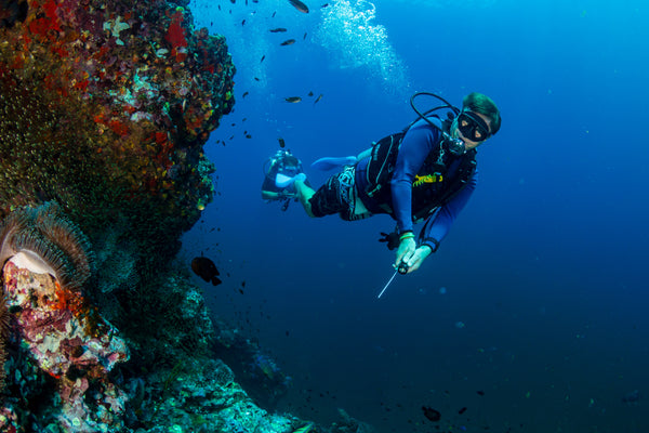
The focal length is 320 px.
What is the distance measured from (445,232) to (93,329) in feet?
12.6

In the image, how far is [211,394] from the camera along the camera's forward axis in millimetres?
3801

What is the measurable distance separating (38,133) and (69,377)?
235 centimetres

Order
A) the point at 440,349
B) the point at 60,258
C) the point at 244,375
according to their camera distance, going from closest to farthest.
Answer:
the point at 60,258
the point at 244,375
the point at 440,349

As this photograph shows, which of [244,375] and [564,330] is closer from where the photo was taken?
[244,375]

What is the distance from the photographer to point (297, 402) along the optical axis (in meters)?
16.2

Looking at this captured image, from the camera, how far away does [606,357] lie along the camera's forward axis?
112 feet

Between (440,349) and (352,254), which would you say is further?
(352,254)

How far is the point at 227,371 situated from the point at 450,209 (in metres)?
3.82

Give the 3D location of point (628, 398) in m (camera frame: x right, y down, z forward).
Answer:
(10.91, 6.53, 11.42)

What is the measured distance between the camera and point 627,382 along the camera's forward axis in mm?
27906

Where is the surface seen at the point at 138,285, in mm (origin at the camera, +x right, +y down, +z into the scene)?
(-2310, 855, 3971)

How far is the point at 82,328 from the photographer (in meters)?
2.31

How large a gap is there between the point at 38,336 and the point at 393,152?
3985 mm

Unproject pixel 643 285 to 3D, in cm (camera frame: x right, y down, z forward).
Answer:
(7181, 1548, 7188)

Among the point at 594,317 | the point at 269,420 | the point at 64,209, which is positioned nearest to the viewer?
the point at 64,209

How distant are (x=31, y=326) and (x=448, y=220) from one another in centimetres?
434

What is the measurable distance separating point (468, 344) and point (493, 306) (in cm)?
1046

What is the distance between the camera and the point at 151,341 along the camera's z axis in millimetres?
3854

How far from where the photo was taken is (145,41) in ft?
12.7

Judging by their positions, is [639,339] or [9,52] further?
[639,339]

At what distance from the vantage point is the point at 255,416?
3662mm

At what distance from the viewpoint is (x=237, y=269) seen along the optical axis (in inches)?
1497
